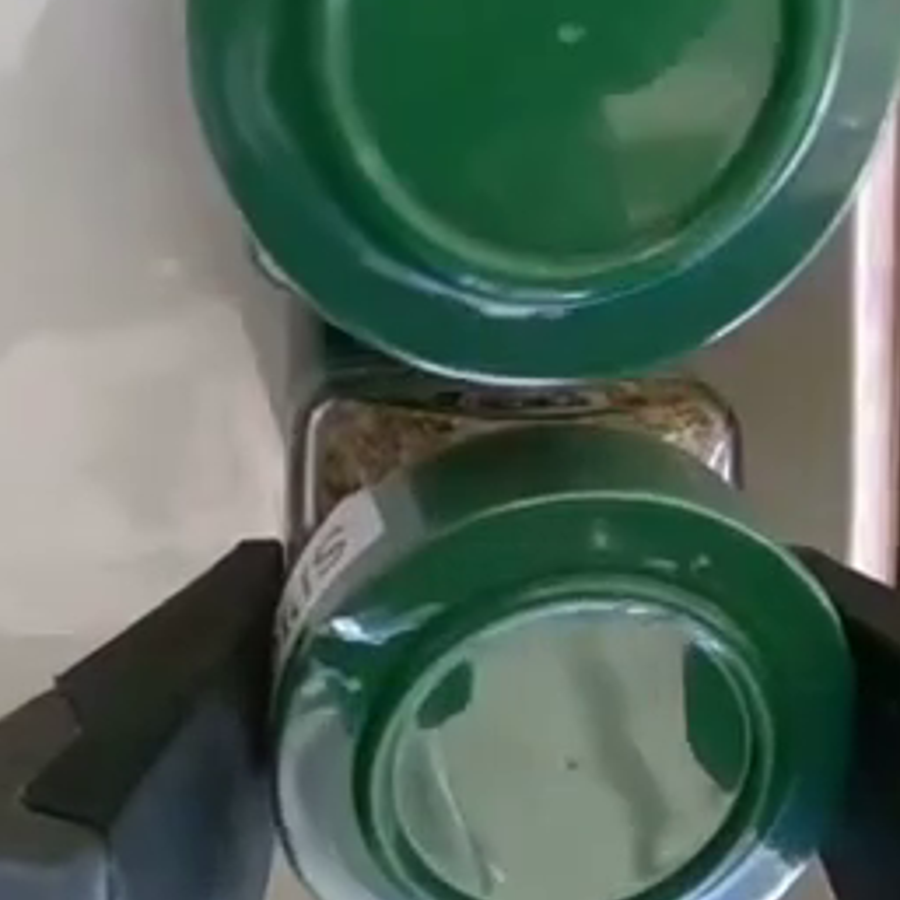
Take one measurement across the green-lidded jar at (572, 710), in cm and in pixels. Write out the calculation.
Actual size ≈ 4.3 cm
Edges: (274, 710), (849, 710)
Size in the image = 849 - 274 = 575 px
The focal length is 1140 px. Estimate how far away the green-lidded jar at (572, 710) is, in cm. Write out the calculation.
Distance from the camera = focal length * actual size / size in the image = 1140 * 4.3 / 575 = 8.5 cm
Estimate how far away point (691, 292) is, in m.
0.08
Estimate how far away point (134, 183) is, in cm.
17.2
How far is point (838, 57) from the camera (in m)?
0.08
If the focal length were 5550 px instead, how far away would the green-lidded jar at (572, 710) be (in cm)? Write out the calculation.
Distance from the camera = focal length * actual size / size in the image = 5550 * 4.3 / 575 = 41.5 cm
